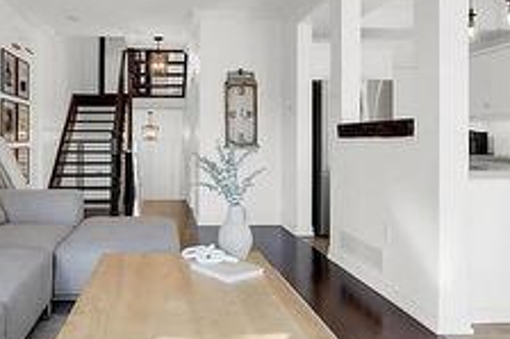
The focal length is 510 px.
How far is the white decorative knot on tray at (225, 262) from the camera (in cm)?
227.5
